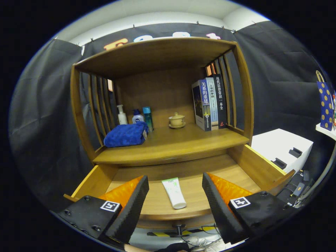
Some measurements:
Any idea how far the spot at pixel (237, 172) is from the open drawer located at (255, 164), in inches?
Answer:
Approximately 3.3 inches.
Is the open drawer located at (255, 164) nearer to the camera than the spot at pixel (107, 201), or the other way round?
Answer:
The spot at pixel (107, 201), I think.
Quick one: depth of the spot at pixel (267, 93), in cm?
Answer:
The camera is 87.4 centimeters from the spot at pixel (267, 93).
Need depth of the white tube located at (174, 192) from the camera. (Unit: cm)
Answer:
Somewhere near 26.2 centimeters.
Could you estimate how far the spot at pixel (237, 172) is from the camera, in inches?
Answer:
It's about 12.0 inches away.
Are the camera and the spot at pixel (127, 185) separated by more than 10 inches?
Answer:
nope
